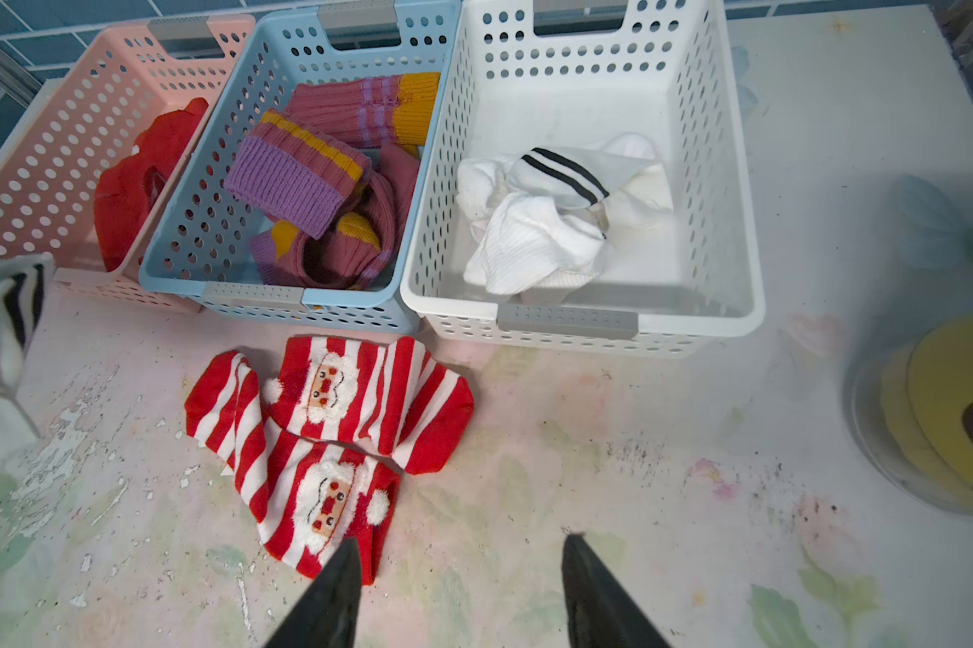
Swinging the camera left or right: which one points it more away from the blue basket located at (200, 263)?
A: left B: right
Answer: B: right
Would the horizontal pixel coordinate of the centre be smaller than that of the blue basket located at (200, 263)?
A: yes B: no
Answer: B: no
